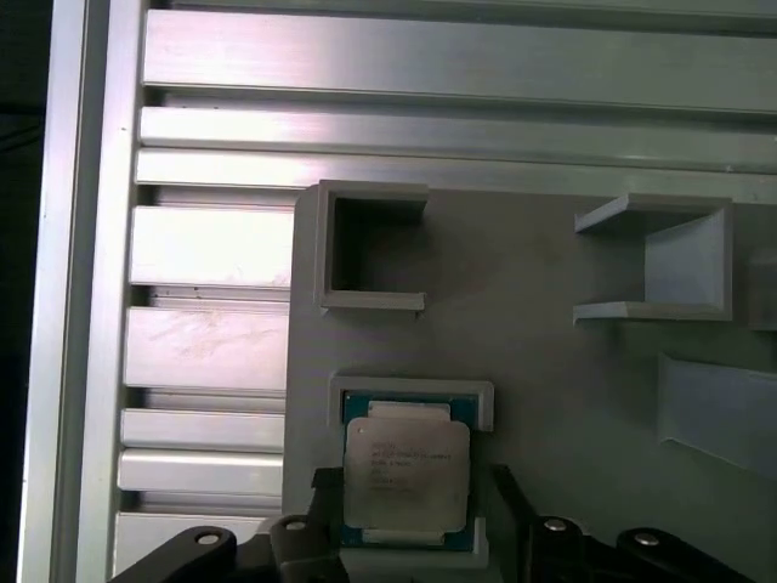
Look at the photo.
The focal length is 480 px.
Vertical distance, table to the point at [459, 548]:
0.8 in.
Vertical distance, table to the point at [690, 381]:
0.9 in.
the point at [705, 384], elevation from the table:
1.2 in.
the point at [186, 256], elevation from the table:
0.0 in.
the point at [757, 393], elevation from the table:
2.1 in.
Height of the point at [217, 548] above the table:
3.4 in.
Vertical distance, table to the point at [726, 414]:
1.6 in.
